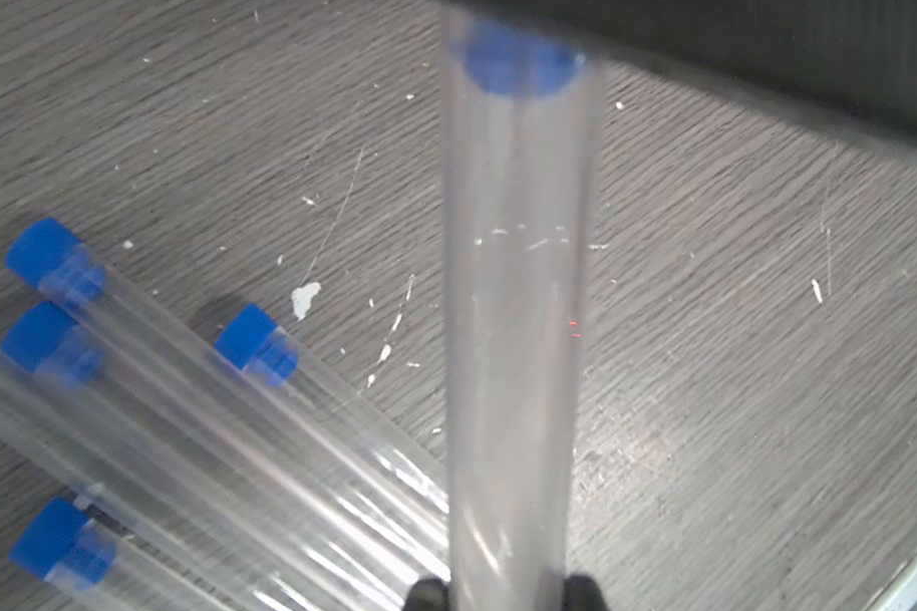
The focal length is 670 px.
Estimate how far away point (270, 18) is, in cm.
20.7
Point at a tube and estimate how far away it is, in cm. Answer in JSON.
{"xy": [223, 468], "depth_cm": 18.6}
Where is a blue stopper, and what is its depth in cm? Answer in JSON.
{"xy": [48, 547], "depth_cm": 16.7}
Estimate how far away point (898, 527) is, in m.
0.25
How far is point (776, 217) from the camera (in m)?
0.25
